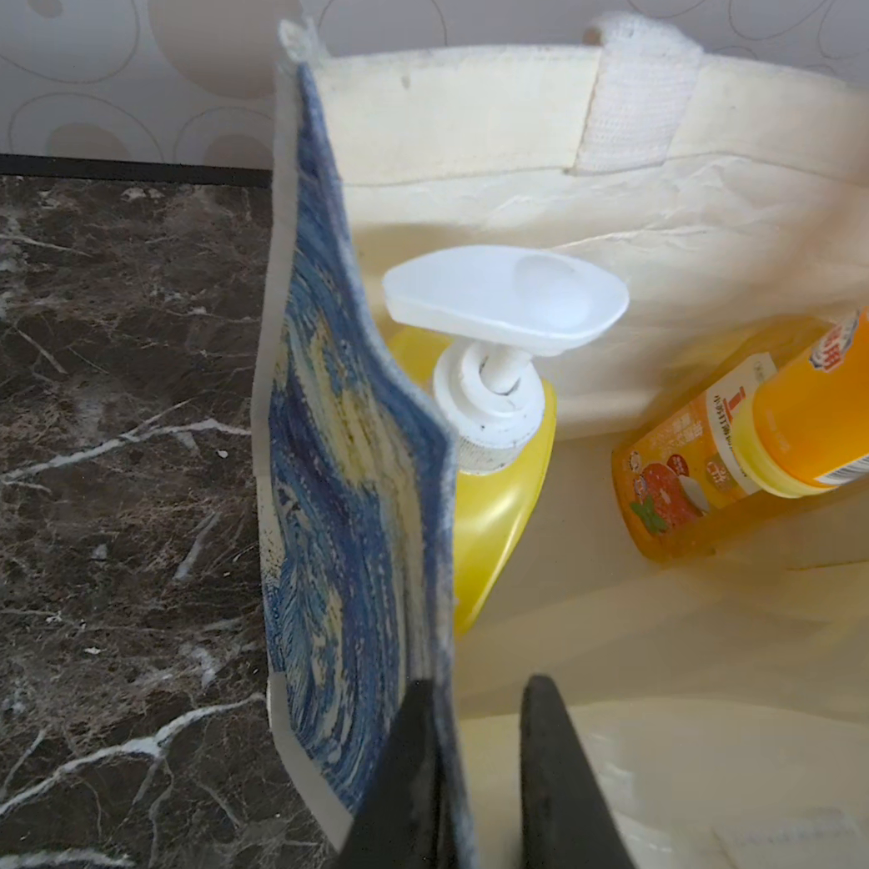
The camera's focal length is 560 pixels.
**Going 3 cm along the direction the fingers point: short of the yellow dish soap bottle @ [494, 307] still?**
Yes.

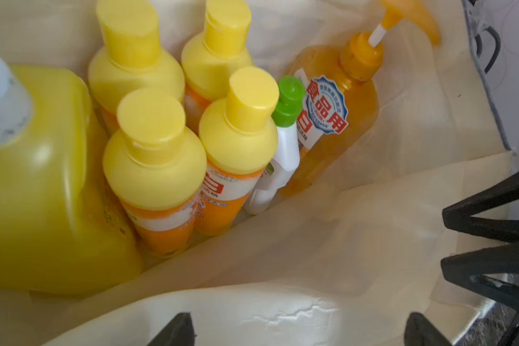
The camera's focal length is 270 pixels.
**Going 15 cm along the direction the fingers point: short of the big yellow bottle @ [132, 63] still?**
No.

